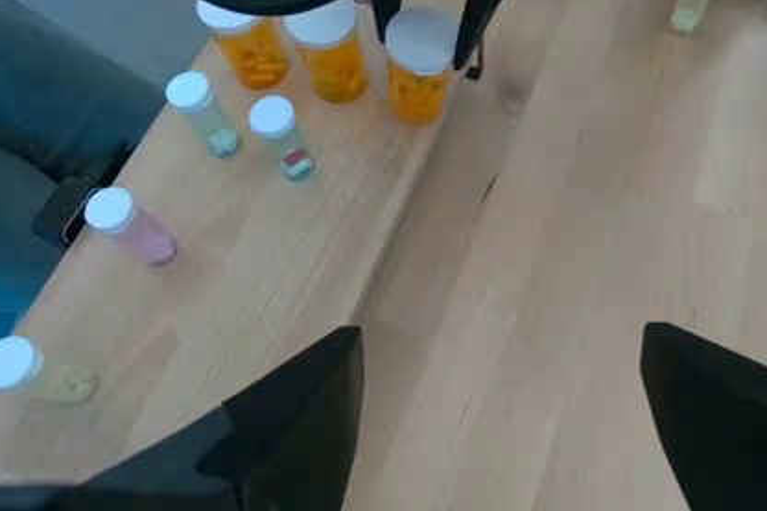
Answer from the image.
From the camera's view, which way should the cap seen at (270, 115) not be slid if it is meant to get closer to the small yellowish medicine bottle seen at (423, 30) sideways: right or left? left
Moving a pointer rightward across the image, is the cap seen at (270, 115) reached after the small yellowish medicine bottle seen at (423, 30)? no
